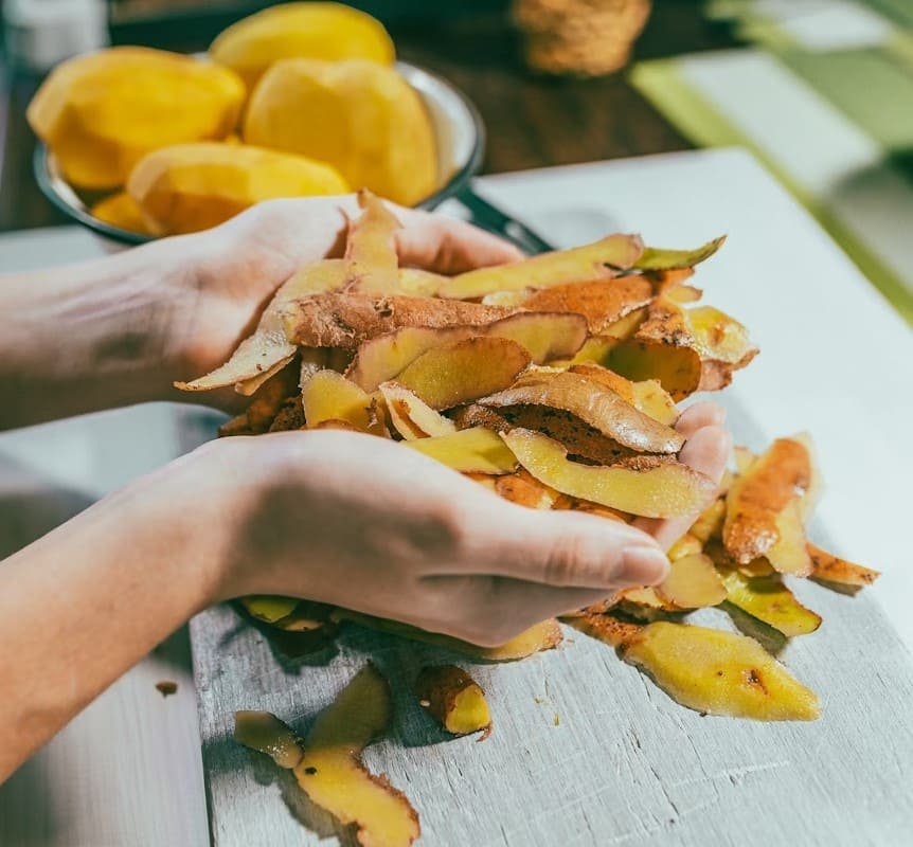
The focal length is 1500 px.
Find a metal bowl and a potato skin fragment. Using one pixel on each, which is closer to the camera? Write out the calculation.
Metal bowl: pixel (441, 112), depth ~ 73.3 cm
Potato skin fragment: pixel (376, 317), depth ~ 52.5 cm
Comparison: 52.5 < 73.3
Answer: potato skin fragment
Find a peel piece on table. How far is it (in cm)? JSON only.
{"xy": [708, 669], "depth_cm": 51.0}
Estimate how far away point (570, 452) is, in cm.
50.1
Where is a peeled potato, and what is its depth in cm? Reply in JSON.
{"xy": [220, 182], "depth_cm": 65.7}
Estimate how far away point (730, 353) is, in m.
0.562
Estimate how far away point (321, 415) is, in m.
0.504
